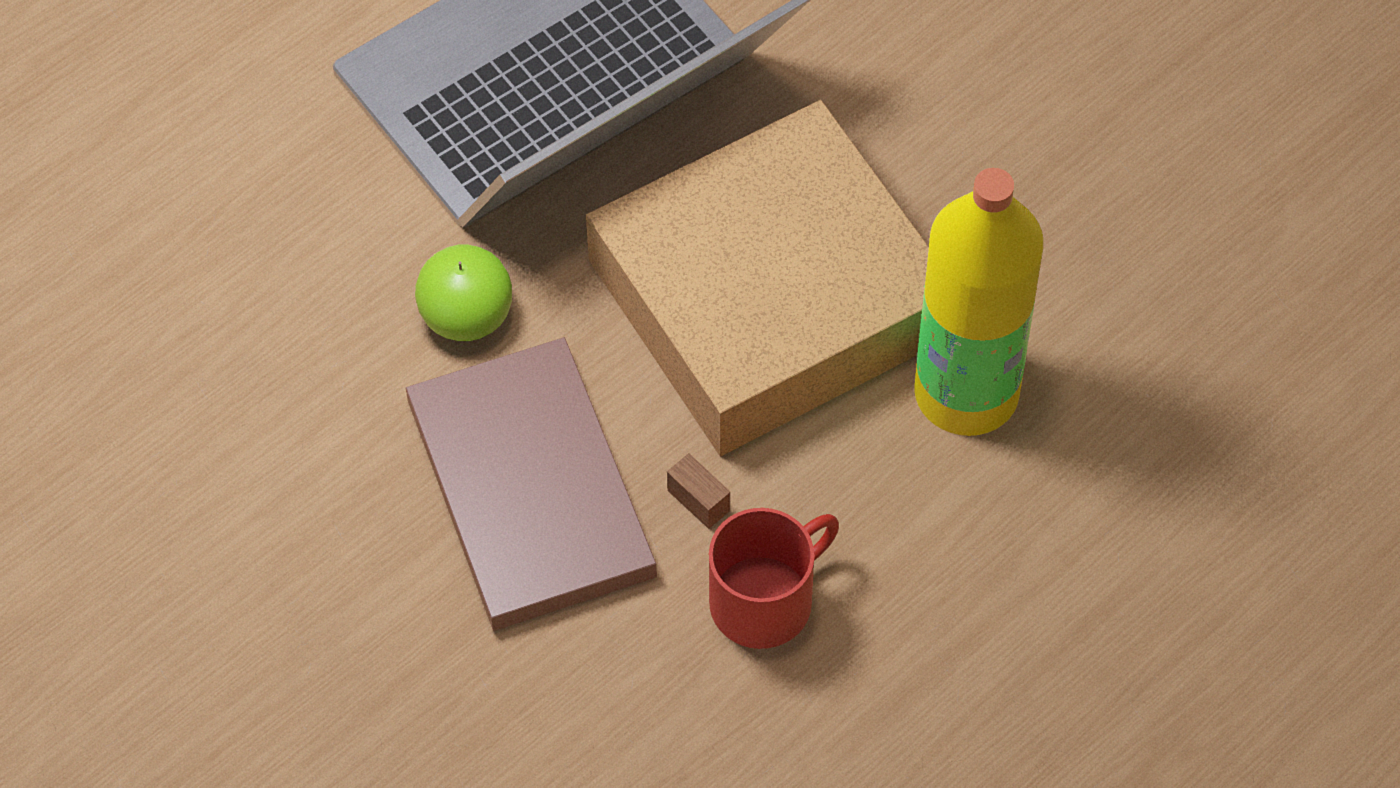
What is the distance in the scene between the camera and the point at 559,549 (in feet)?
8.571

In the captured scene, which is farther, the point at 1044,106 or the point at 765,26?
the point at 1044,106

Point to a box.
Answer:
(766,275)

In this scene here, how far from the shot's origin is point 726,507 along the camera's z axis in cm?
264.6

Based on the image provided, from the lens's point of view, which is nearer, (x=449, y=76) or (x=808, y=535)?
(x=808, y=535)

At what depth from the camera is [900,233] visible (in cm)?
270.2

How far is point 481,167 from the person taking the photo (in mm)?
2811

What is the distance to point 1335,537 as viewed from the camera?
104.03 inches

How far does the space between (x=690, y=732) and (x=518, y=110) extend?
60.5 centimetres

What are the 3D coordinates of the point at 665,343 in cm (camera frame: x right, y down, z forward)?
(-2.8, -4.2, 267.3)

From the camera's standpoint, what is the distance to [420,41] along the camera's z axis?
2879mm

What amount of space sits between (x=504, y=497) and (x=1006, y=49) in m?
0.632

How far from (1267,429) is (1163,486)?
0.343 feet

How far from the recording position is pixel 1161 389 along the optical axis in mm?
2712

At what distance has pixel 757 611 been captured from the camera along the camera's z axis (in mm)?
2537

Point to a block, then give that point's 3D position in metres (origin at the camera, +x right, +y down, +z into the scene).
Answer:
(698, 491), at (-0.001, 0.079, 2.629)

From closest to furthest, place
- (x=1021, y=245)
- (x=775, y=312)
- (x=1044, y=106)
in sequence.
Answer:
(x=1021, y=245), (x=775, y=312), (x=1044, y=106)

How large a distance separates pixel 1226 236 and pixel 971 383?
0.315 meters

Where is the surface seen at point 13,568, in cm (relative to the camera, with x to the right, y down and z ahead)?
(-55.7, 14.2, 263.5)
